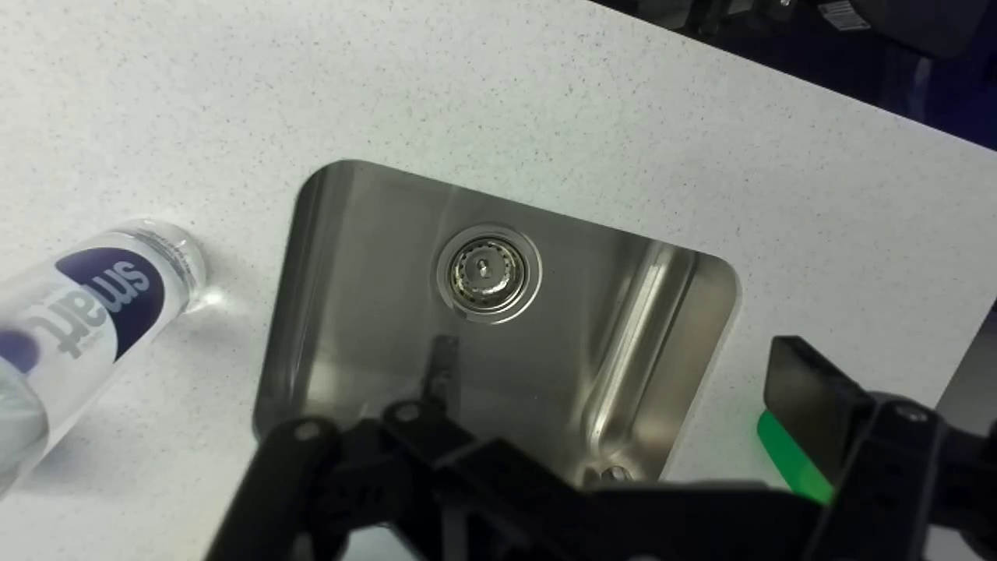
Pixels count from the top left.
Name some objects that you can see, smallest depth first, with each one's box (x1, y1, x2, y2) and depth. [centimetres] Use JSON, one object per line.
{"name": "clear plastic water bottle", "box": [0, 220, 206, 496], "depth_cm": 26.5}
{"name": "stainless steel sink", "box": [254, 161, 736, 485], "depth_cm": 67.2}

